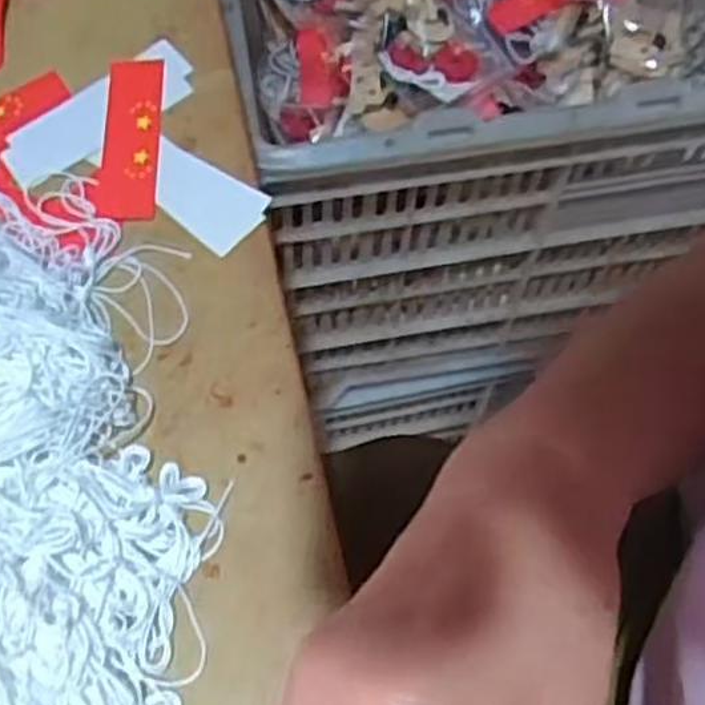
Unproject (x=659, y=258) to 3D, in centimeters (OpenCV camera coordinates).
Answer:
(23.2, -7.2, 70.4)

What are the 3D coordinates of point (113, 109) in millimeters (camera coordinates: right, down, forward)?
(-110, -112, 406)

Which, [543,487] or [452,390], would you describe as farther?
[452,390]

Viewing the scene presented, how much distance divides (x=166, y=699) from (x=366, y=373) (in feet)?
1.617

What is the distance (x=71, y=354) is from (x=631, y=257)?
484 millimetres

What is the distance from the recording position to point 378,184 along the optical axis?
53.2cm

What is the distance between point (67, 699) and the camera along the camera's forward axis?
0.287 meters

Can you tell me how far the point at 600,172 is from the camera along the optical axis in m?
0.576

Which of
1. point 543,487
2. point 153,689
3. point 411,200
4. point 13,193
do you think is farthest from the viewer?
point 411,200

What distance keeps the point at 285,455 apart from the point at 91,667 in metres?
0.101

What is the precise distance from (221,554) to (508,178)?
1.089 feet

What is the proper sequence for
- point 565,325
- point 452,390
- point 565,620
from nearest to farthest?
point 565,620 → point 565,325 → point 452,390

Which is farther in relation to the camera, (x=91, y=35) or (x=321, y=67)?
(x=321, y=67)

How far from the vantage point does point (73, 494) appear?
12.32 inches

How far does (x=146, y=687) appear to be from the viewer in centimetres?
30.0

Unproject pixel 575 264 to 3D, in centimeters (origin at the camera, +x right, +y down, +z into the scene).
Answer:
(16.5, -6.6, 68.5)

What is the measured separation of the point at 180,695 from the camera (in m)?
0.302

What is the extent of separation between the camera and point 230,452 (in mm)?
338

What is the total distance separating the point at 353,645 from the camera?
19.9 centimetres

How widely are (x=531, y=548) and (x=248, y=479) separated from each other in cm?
14.1

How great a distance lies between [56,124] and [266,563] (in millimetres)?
226

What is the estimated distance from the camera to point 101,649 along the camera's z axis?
0.296 meters

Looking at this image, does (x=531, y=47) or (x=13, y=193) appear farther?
(x=531, y=47)
